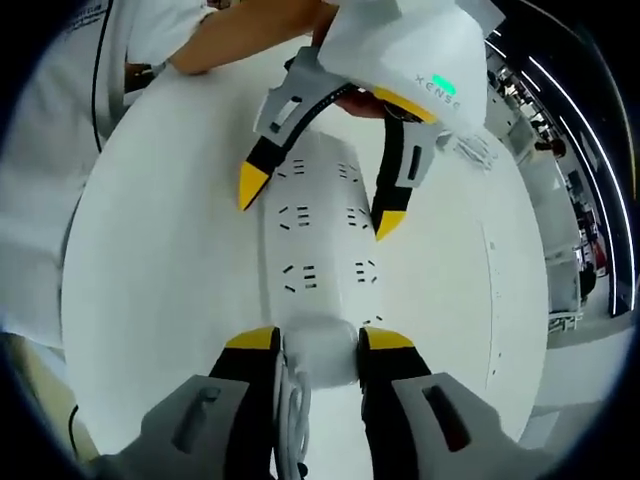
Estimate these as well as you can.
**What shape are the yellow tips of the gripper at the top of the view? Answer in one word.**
Triangular

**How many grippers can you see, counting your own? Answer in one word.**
Two

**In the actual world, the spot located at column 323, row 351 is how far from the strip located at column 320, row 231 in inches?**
3.3

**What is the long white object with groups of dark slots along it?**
It is a white power strip with several sockets.

